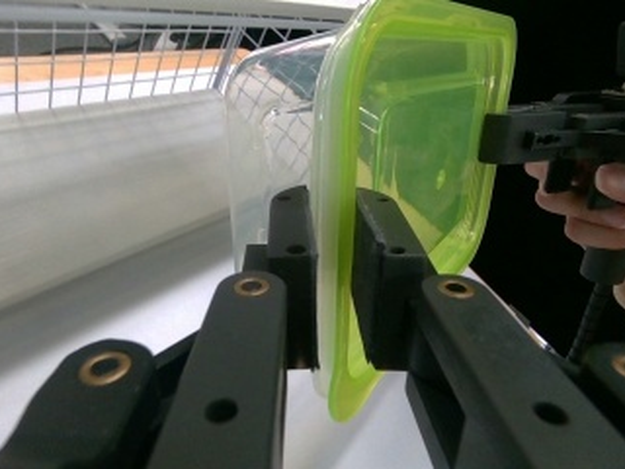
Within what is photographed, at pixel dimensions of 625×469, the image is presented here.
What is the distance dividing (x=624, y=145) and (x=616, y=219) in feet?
0.173

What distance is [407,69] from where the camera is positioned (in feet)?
0.562

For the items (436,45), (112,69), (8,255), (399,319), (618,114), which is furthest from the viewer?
(112,69)

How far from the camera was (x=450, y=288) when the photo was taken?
79mm

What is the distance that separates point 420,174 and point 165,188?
0.779 feet

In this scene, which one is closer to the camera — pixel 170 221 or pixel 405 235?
pixel 405 235

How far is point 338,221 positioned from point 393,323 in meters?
0.027

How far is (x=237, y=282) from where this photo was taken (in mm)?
75

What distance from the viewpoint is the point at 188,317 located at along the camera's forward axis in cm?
31.0

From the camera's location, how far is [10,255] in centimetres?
26.2

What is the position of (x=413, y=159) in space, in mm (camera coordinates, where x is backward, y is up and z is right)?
(-197, 35, 46)

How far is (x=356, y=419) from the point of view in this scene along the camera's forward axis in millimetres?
324

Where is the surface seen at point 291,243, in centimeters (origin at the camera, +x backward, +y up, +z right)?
(-8.5, -0.2, -0.4)

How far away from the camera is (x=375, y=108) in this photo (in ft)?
0.572

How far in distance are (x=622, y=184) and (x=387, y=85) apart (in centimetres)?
14.4

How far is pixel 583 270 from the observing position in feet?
0.908

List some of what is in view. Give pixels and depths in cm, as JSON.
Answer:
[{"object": "green lid", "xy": [415, 126], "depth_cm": 18.9}]

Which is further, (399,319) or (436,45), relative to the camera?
(436,45)
